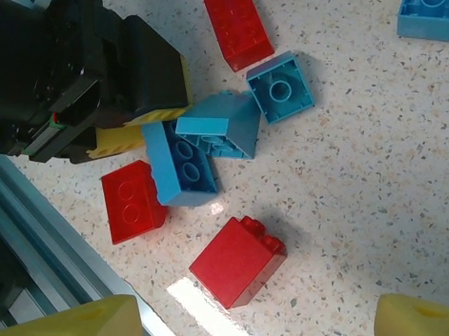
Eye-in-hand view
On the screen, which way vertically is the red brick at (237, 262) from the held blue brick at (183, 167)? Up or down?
Down

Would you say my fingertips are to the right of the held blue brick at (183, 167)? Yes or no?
Yes

